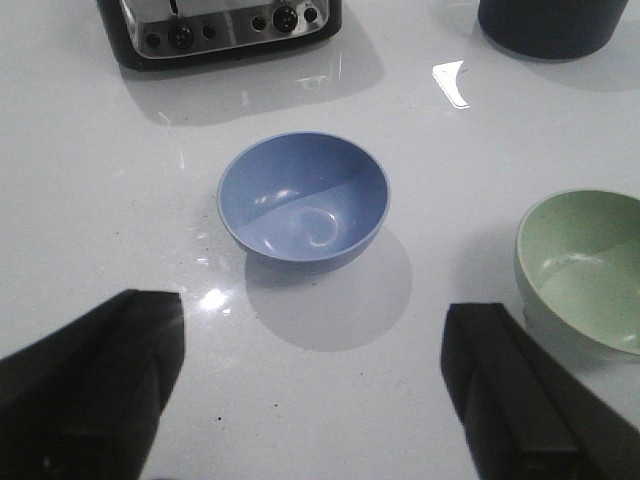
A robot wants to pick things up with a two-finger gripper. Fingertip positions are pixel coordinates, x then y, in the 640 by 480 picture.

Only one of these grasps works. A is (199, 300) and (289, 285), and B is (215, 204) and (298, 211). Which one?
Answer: B

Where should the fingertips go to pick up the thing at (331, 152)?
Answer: [[214, 189], [301, 214]]

